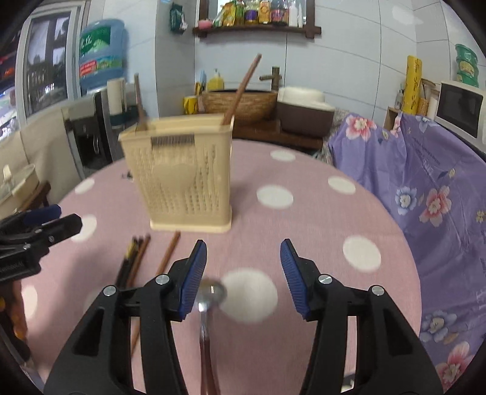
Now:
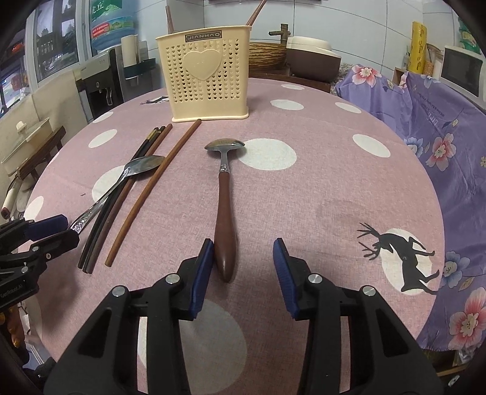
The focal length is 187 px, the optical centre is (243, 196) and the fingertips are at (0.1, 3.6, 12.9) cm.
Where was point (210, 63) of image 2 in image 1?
[183, 175]
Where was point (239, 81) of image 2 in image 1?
[218, 193]
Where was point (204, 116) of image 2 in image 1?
[183, 225]
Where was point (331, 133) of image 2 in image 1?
[318, 247]
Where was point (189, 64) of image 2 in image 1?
[160, 173]
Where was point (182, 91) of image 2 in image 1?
[156, 199]
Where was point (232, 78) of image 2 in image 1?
[210, 189]
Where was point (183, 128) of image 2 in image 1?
[162, 243]
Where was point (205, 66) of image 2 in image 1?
[178, 178]
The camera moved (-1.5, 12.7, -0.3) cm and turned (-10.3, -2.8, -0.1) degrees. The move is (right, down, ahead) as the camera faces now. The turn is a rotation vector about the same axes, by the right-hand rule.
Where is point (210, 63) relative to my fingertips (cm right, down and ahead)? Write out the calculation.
In image 1: (183, 175)
Lens distortion: too large to triangulate
Estimated depth ≈ 21.7 cm
Right of the camera ≈ -4.8 cm
Down from the camera ≈ -19.2 cm
From the fingertips = (right, down, depth) − fingertips = (-4.8, -19.2, 21.7) − (0.1, 3.6, 12.9) = (-4.9, -22.8, 8.8) cm
Would the fingertips close on that exact spot? no
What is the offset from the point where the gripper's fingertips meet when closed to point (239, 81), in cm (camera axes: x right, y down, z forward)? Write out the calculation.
In image 1: (218, 193)
Lens distortion: too large to triangulate
Estimated depth ≈ 24.2 cm
Right of the camera ≈ -0.6 cm
Down from the camera ≈ -17.2 cm
From the fingertips = (right, down, depth) − fingertips = (-0.6, -17.2, 24.2) − (0.1, 3.6, 12.9) = (-0.7, -20.8, 11.3) cm
Would the fingertips close on that exact spot? no
